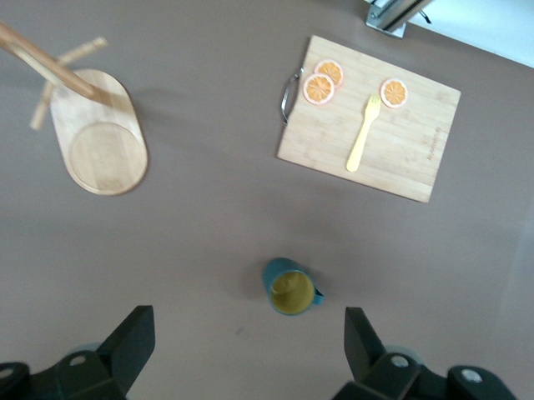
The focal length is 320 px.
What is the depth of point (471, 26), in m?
0.669
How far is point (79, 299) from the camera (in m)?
0.589
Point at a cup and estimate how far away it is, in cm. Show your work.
Pixel: (292, 291)
Edges: (276, 258), (303, 312)
Apparent span = √((303 - 276)² + (312 - 258)²) = 60 px
Real span ≈ 11.5 cm
Distance from the camera = focal length · real span / apparent span = 320 · 11.5 / 60 = 61.3 cm
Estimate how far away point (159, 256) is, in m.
0.605
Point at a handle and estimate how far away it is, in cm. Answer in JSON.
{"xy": [297, 74], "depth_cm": 61.2}
